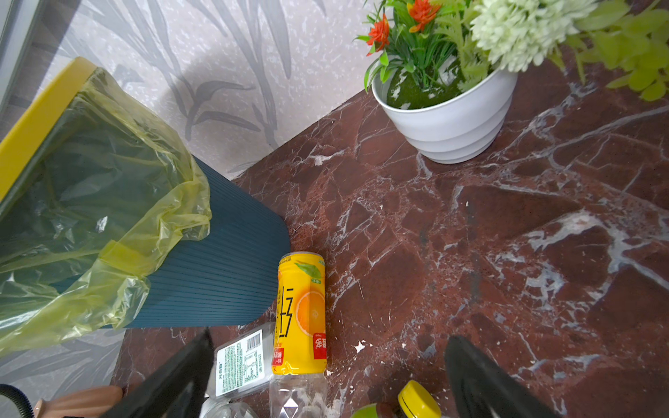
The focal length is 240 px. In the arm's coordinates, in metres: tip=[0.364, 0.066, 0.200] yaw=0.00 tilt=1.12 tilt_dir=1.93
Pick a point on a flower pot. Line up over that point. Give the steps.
Flower pot: pixel (445, 120)
Where the gripper would land: (437, 353)
Gap right in the picture ~ 0.069 m
Gap up in the picture ~ 0.166 m
Picture right, in the arm's axes = (cos(yaw), sin(yaw)) = (cos(0.00), sin(0.00)) = (1.000, 0.000)
Picture up, in the arm's axes = (-sin(yaw), cos(yaw)) = (0.000, 1.000)
Move = gap right * picture right + gap up * picture up = 0.069 * (1.000, 0.000) + 0.166 * (0.000, 1.000) = (0.069, 0.166) m
Target = tip + move = (0.364, 0.066) + (0.069, 0.166) = (0.433, 0.232) m
Distance to move = sqrt(0.069**2 + 0.166**2) = 0.180 m
Lined up before the move (within 0.02 m)? 0.180 >= 0.02, so no
